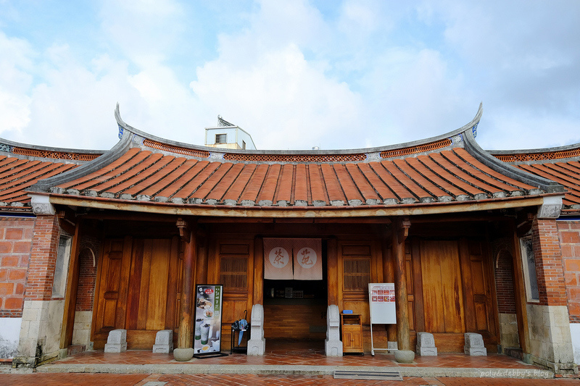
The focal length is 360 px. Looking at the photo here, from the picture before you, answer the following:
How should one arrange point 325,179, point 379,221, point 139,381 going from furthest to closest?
point 325,179, point 379,221, point 139,381

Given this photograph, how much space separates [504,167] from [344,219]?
13.3ft

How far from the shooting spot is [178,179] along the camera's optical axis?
31.4ft

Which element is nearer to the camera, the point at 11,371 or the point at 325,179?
the point at 11,371

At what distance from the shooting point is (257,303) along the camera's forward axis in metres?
9.42

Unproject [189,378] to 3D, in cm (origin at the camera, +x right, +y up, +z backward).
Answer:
(-194, -358, -705)

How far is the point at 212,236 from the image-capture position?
9.93 m

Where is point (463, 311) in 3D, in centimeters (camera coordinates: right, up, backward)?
(448, -305, -941)

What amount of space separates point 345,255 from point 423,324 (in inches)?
103

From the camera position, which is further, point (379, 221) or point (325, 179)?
point (325, 179)

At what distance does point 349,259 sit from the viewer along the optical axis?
32.0ft

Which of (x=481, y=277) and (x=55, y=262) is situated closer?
(x=55, y=262)

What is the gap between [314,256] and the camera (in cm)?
967

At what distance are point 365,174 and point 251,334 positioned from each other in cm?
535

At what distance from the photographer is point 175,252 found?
9852 millimetres

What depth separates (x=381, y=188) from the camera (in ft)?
29.6

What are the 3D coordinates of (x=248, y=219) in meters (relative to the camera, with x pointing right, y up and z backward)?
(-0.95, -0.60, -8.34)

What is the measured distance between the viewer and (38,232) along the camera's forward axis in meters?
7.79

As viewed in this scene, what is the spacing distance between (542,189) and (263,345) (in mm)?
7107

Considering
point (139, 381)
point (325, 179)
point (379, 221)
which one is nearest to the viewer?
point (139, 381)

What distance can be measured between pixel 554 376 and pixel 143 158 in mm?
11118

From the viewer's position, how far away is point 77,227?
28.7ft

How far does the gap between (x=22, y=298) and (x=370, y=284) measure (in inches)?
303
